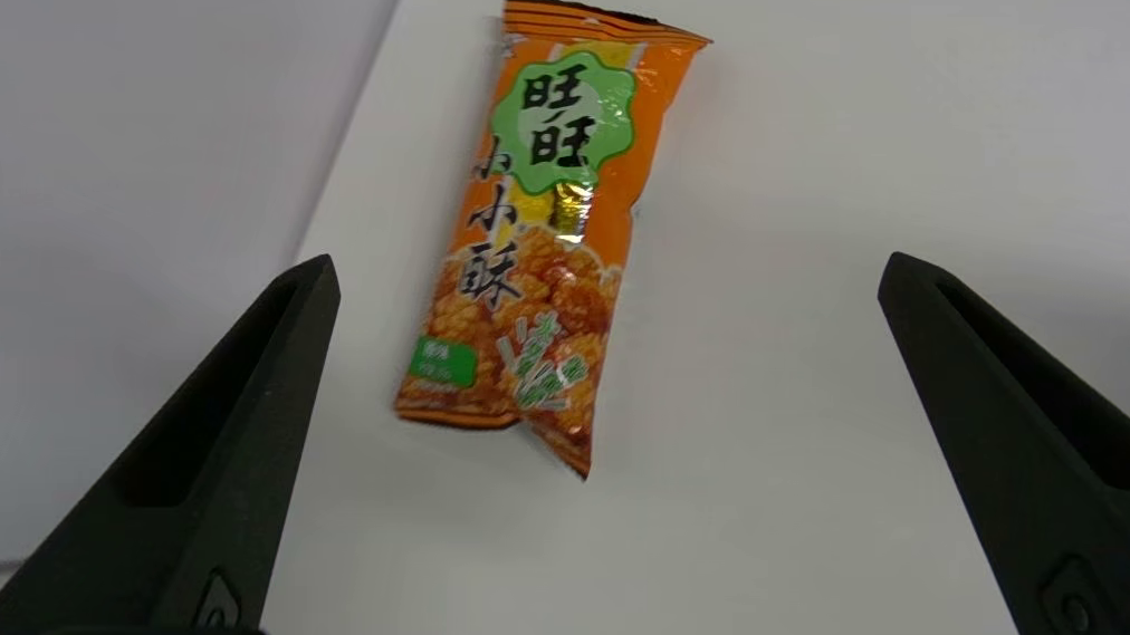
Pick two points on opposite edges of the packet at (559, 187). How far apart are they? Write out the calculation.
True span ≈ 20.5 cm
Edge pixels: (492, 427), (610, 12)
Apparent span = √((610 - 492)² + (427 - 12)²) = 431 px
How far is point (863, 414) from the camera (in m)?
0.301
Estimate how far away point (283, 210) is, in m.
0.400
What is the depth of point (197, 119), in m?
0.434
